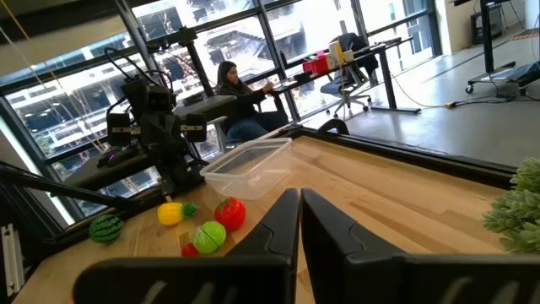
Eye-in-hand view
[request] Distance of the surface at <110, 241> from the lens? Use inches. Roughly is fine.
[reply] Estimated at 23 inches.
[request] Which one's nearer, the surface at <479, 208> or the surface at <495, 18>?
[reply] The surface at <479, 208>, by the look of it.
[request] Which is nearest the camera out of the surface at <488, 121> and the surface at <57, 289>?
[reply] The surface at <57, 289> is closer to the camera.
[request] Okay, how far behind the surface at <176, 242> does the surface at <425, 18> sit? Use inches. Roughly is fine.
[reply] Around 141 inches deeper.
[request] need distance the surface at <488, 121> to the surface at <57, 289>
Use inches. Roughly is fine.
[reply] Around 114 inches.
